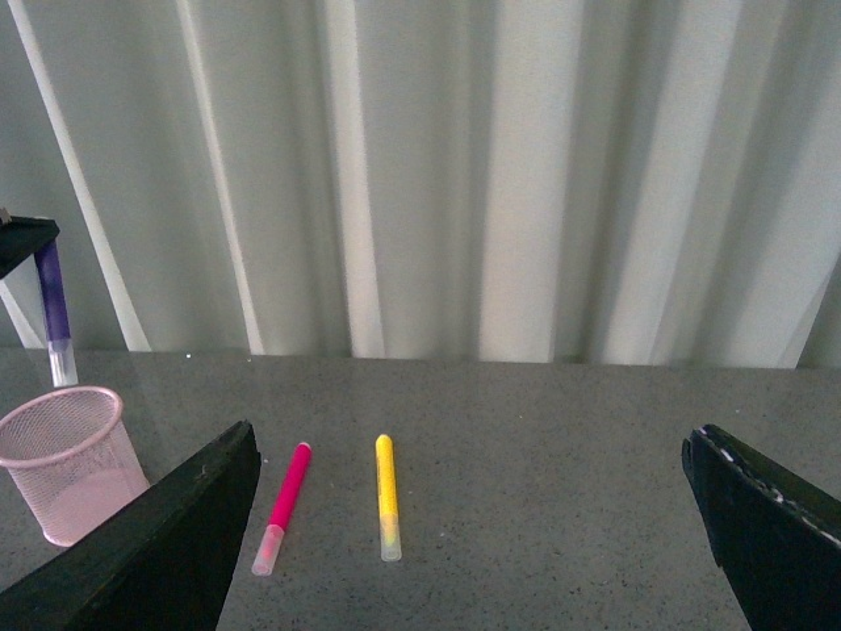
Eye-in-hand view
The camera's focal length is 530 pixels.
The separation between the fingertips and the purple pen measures 0.378 meters.
